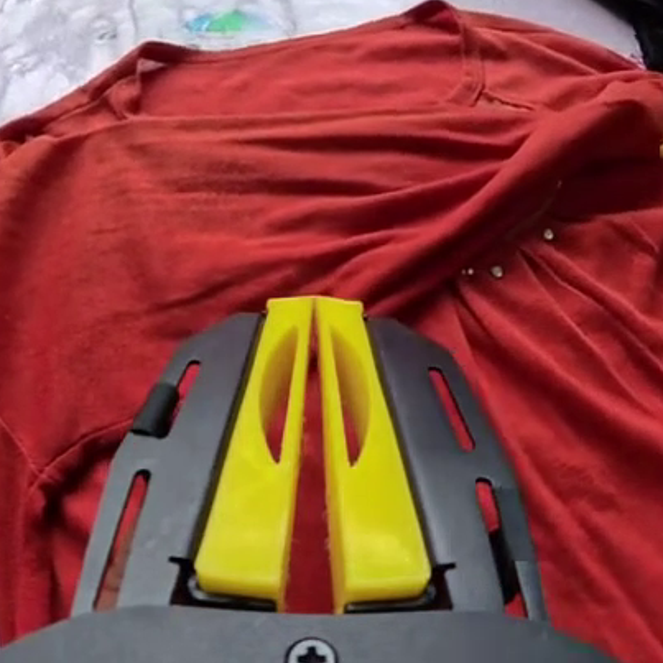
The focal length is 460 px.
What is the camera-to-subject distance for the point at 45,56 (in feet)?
1.095

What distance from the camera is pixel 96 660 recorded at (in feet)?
0.146

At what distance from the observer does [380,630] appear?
52 millimetres

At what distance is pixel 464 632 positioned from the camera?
0.052 meters

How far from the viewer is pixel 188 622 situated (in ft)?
0.166

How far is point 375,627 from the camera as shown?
0.171 ft

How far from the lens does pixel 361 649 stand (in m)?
0.050

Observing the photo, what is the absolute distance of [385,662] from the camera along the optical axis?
0.159 feet

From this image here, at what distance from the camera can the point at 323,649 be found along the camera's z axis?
0.165 feet
